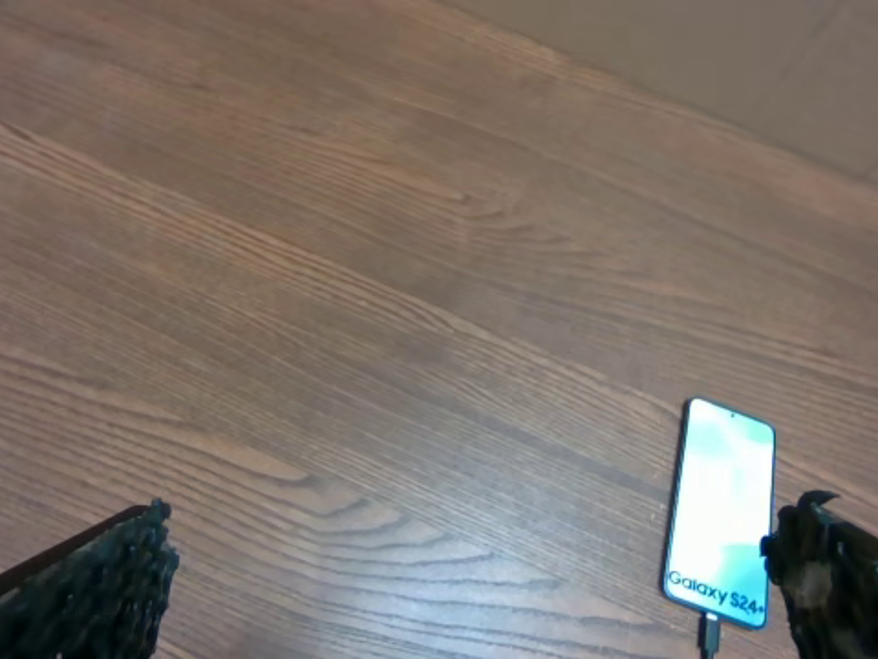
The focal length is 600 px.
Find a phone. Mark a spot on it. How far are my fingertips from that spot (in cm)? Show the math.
Where the fingertips would meet: at (449, 541), depth ~ 9.5 cm
Phone: at (723, 487), depth ~ 44.7 cm
Ahead = object depth - fingertip depth = 44.7 - 9.5 = 35.2 cm
Right of the fingertips ~ 20.3 cm
Down from the fingertips ~ 8.5 cm
Total distance = sqrt(ahead**2 + right**2 + down**2) = sqrt(35.2**2 + 20.3**2 + 8.5**2) = 41.5 cm
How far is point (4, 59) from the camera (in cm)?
52.1
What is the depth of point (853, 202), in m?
0.643
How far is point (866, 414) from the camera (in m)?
0.512
